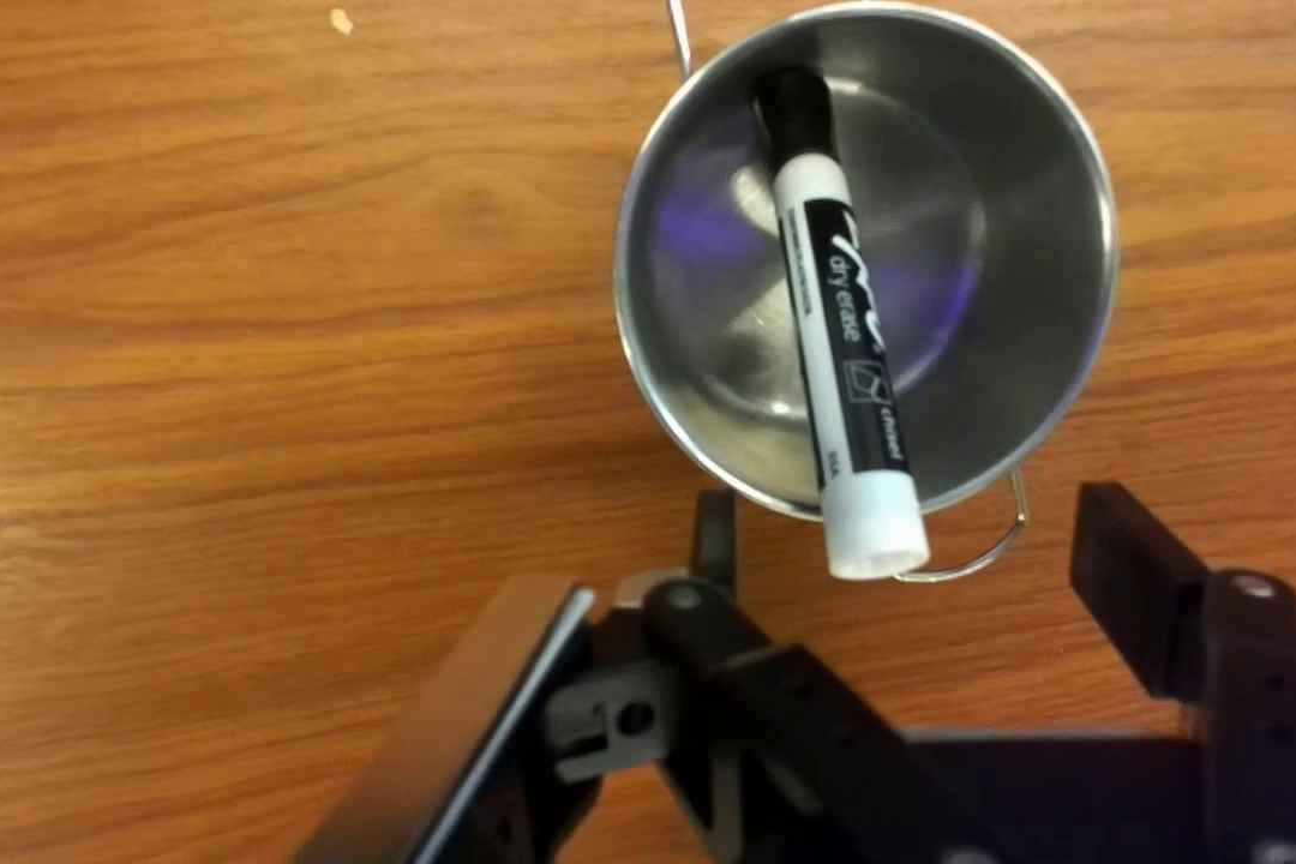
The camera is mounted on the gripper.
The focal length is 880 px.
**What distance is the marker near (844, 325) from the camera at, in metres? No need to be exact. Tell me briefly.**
The camera sees the marker near (844, 325) at a depth of 0.14 m.

